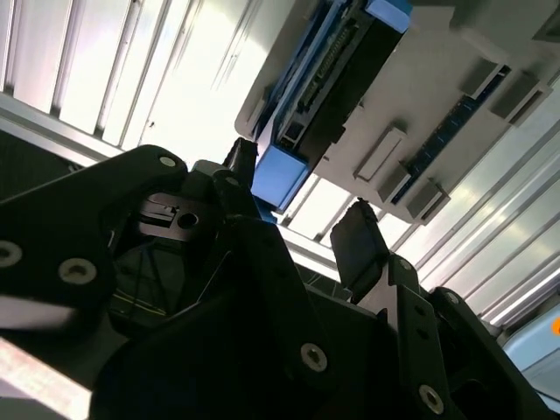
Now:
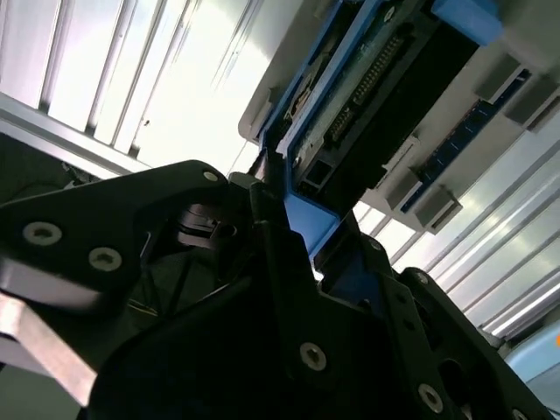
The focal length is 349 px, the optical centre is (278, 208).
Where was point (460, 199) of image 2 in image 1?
[451, 191]
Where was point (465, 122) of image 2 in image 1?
[451, 116]
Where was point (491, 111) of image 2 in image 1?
[474, 106]
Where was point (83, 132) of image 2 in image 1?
[92, 135]
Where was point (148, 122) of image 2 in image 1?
[153, 123]
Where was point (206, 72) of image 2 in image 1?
[205, 75]
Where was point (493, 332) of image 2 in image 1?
[492, 322]
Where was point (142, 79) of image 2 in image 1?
[146, 83]
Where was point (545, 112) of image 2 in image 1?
[528, 105]
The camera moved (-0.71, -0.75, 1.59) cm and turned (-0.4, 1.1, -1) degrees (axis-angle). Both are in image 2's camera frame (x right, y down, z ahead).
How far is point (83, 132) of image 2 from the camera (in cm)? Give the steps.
Match in image 1: (92, 135)
Lens distortion: small
Corrected for the turn = (92, 135) rotated by (0.4, -1.1, 1) degrees = (84, 128)
Parallax in y = 128 - 132 = -4 px, too small to triangulate
Depth by eye ≈ 30.1 cm
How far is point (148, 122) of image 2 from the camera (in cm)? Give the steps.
Match in image 1: (153, 123)
Lens distortion: small
Corrected for the turn = (153, 123) rotated by (0.4, -1.1, 1) degrees = (147, 118)
Parallax in y = 118 - 122 = -4 px, too small to triangulate
Depth by eye ≈ 29.6 cm
